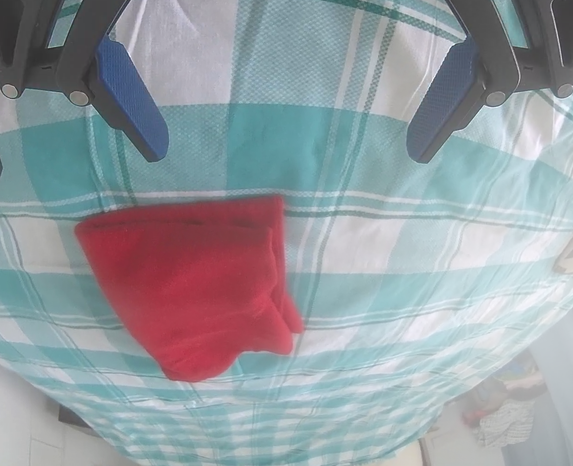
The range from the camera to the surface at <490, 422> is one thousand two hundred eighty-three millimetres.
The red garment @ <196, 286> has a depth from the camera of two hundred twenty-seven millimetres.
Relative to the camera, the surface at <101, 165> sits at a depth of one hundred seventy-eight millimetres.
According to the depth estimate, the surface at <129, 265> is two hundred nine millimetres from the camera.
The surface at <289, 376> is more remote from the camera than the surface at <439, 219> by two hundred three millimetres.
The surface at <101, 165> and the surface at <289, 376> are four hundred fifty-one millimetres apart.
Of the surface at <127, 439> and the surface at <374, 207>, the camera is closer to the surface at <374, 207>.
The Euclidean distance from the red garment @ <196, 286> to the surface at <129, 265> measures sixty millimetres.
